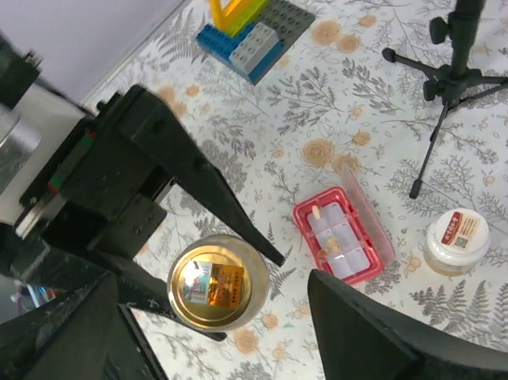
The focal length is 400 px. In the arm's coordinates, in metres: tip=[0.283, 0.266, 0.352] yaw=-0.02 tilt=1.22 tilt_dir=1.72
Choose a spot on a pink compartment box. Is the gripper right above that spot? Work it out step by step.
Pink compartment box: at (338, 237)
Where the gripper would land: (240, 287)
Error right in the image ~ 0.004 m
Error up in the image ~ 0.104 m
Image right, in the arm's axes = (cos(yaw), sin(yaw)) = (cos(-0.02), sin(-0.02)) = (1.000, -0.020)
Image up, in the arm's axes = (-sin(yaw), cos(yaw)) = (0.020, 1.000)
Move = error right * image right + error up * image up = 0.004 * (1.000, -0.020) + 0.104 * (0.020, 1.000) = (0.006, 0.104) m
New position = tip + move = (0.283, 0.266) + (0.006, 0.104) = (0.289, 0.370) m
Length of the move = sqrt(0.006**2 + 0.104**2) = 0.104 m
Lined up (within 0.02 m)? 0.104 >= 0.02, so no
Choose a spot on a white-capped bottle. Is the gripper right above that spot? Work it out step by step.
White-capped bottle: at (458, 240)
Where the gripper would land: (240, 287)
Error right in the image ~ 0.113 m
Error up in the image ~ 0.062 m
Image right, in the arm's axes = (cos(yaw), sin(yaw)) = (cos(-0.02), sin(-0.02)) = (1.000, -0.020)
Image up, in the arm's axes = (-sin(yaw), cos(yaw)) = (0.020, 1.000)
Move = error right * image right + error up * image up = 0.113 * (1.000, -0.020) + 0.062 * (0.020, 1.000) = (0.114, 0.060) m
New position = tip + move = (0.283, 0.266) + (0.114, 0.060) = (0.397, 0.326) m
Length of the move = sqrt(0.114**2 + 0.060**2) = 0.129 m
Lined up (within 0.02 m)? 0.129 >= 0.02, so no
